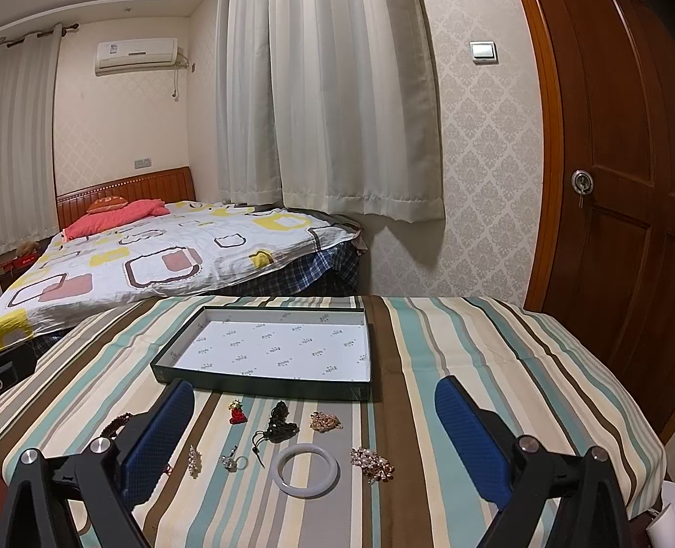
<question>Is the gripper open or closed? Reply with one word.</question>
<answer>Open</answer>
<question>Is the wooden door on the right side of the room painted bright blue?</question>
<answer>No, the door is dark brown.</answer>
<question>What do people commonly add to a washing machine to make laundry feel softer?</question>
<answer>Fabric softener</answer>
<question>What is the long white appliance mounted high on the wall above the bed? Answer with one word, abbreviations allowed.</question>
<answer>AC</answer>
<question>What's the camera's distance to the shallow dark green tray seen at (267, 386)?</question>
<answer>36.4 centimetres.</answer>
